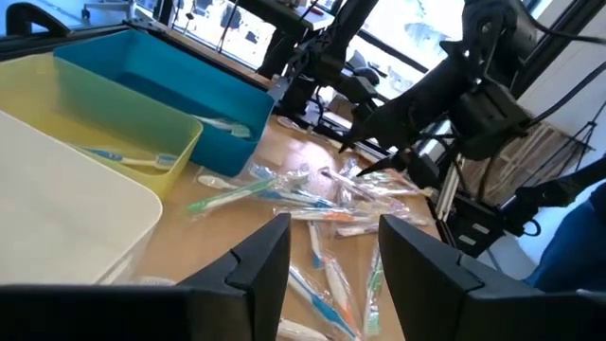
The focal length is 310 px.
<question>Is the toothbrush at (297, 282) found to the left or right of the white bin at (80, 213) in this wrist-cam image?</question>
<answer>right</answer>
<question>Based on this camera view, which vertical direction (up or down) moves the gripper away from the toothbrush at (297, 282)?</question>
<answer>up</answer>
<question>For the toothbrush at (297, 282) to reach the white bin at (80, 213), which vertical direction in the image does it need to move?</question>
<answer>up</answer>
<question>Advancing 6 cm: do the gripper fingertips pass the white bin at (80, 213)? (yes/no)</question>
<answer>no</answer>
